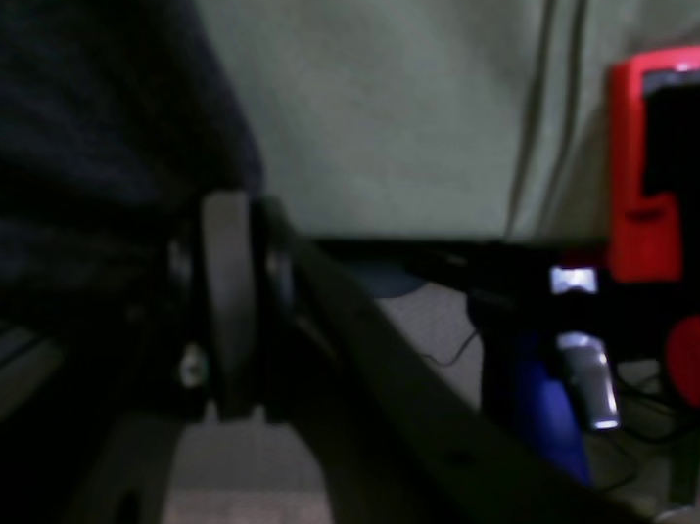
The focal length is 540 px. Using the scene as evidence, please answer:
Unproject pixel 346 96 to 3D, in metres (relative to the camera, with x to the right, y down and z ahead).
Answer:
(-0.002, -0.042, 0.139)

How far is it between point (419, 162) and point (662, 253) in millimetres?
63

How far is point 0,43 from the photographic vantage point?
0.373ft

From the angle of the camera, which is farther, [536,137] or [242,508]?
[242,508]

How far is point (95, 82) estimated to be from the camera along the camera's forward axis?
0.391ft

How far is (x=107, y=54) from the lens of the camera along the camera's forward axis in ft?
0.39

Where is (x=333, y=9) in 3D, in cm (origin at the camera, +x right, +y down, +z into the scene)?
(-0.5, -6.3, 13.6)

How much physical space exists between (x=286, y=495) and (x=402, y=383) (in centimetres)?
92.5

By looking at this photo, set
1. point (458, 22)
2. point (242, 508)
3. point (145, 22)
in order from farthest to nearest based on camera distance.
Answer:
point (242, 508) > point (458, 22) > point (145, 22)

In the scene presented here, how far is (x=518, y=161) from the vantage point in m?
0.15

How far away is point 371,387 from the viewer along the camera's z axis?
7.0 cm

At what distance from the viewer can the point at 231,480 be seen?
88.4 cm

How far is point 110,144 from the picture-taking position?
0.12m

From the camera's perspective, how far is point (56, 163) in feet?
0.39

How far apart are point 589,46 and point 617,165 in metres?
0.03

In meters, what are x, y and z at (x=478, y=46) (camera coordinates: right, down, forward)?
(0.031, -0.054, 0.144)

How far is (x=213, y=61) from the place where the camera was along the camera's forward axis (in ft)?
0.42

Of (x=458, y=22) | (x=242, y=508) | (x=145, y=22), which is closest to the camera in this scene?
(x=145, y=22)

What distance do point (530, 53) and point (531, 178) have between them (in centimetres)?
3.1

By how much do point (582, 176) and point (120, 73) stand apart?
119 mm

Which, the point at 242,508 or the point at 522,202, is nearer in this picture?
the point at 522,202

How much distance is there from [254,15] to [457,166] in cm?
6.4

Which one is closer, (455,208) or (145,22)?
(145,22)
